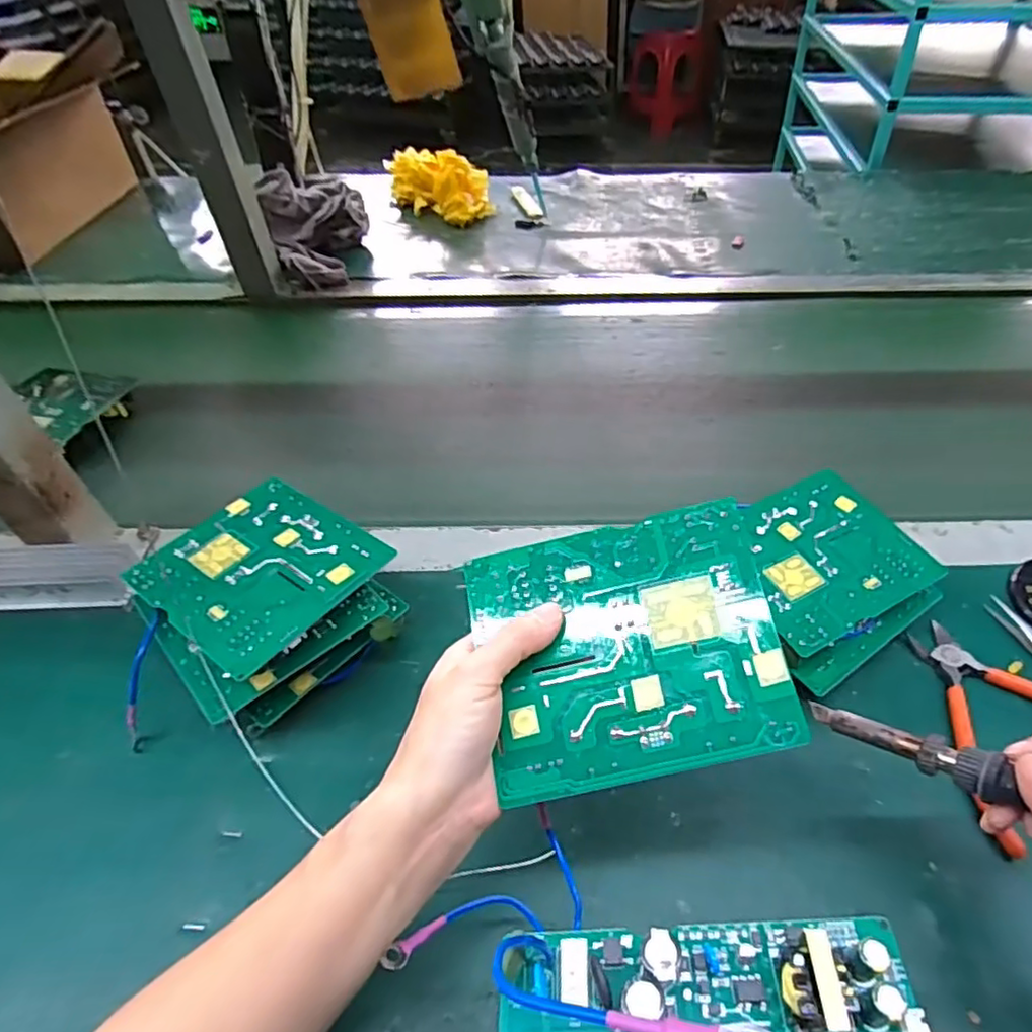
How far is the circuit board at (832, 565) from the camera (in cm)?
43.1
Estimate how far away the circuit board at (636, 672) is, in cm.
27.8
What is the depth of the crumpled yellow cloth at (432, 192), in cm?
95.1
